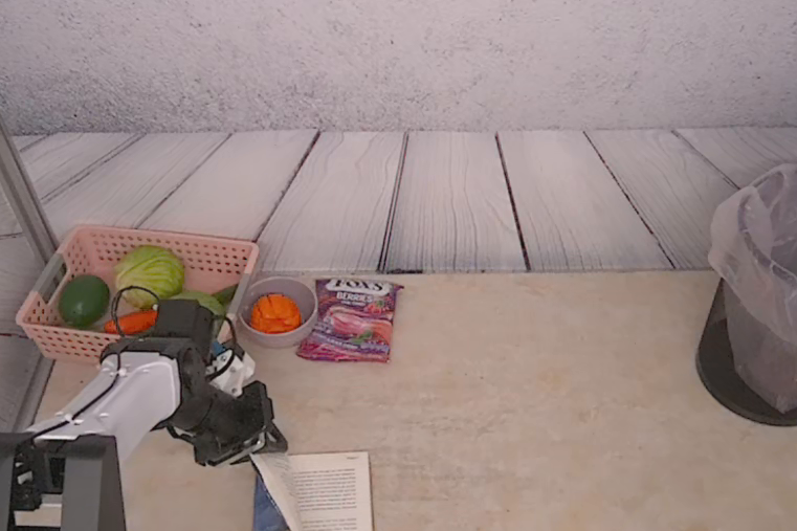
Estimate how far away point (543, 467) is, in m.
1.02
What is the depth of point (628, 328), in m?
1.17
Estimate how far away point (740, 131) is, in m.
1.08
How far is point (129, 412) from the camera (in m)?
0.60
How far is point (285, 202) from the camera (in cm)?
116.7
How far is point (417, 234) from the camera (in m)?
1.21
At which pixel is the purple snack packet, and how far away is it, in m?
(352, 322), 1.147 m
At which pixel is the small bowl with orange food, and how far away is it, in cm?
(266, 313), 110.1 cm
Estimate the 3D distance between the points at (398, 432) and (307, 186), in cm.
38.0
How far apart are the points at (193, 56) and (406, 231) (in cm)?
39.7
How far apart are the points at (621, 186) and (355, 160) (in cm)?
38.7
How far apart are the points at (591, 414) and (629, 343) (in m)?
0.15
